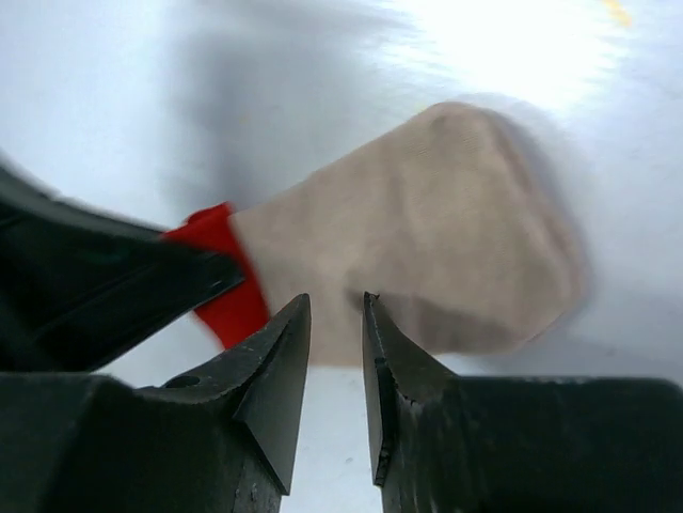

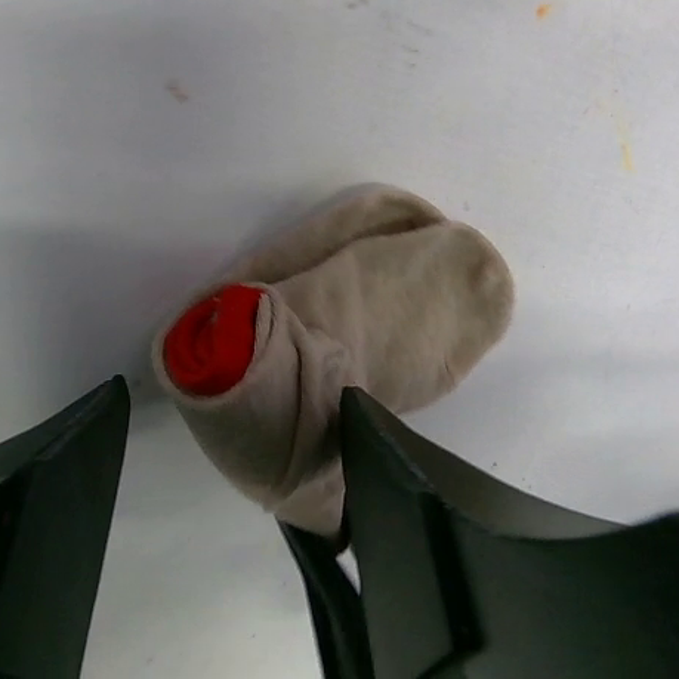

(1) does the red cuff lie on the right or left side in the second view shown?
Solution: left
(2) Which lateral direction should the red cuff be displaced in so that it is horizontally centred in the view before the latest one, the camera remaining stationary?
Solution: right
